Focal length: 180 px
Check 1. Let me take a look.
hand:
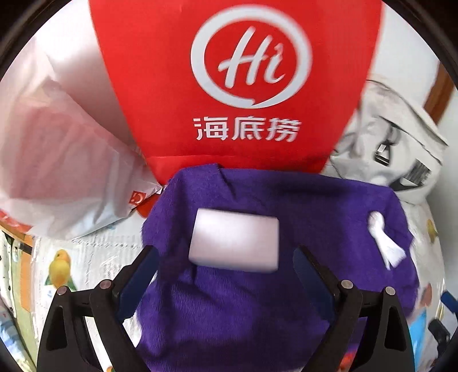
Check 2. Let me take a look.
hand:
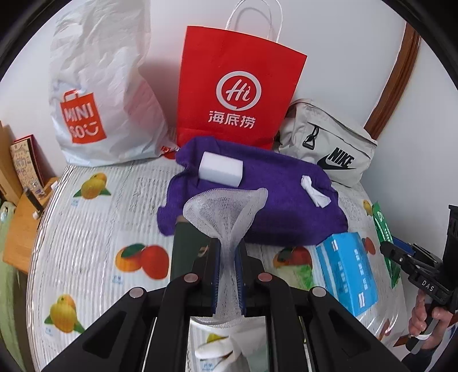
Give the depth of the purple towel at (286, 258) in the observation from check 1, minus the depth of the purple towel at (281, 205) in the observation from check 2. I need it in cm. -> -16.7
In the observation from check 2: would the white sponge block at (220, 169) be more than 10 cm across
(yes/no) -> no
